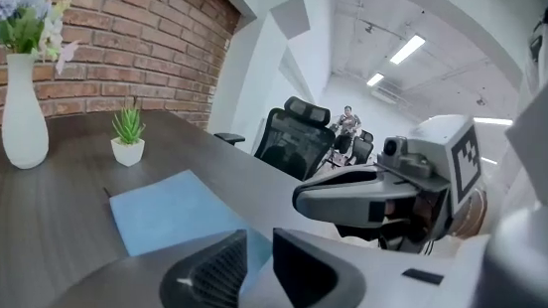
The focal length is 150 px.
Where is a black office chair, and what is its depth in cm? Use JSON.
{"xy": [293, 137], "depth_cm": 110.3}
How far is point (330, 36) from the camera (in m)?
2.494
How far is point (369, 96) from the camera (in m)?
4.230
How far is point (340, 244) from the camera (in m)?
0.060
